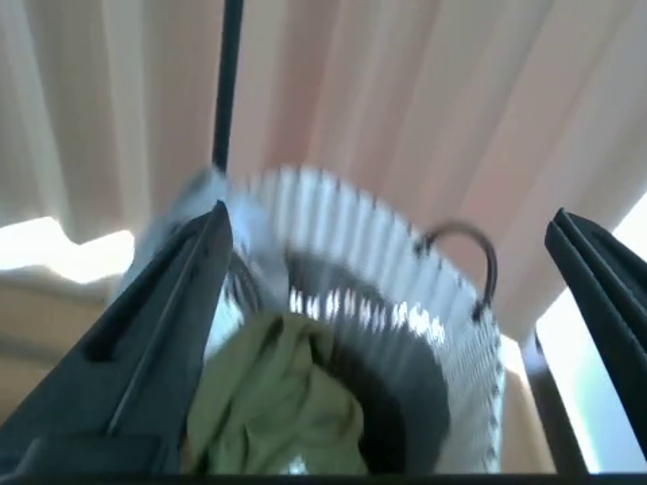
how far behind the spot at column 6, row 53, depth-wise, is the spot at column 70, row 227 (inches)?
9.3
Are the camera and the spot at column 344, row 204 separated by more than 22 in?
Yep
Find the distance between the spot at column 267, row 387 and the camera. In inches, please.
14.8
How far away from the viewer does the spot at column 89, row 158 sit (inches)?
35.7
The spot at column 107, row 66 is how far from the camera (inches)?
31.2
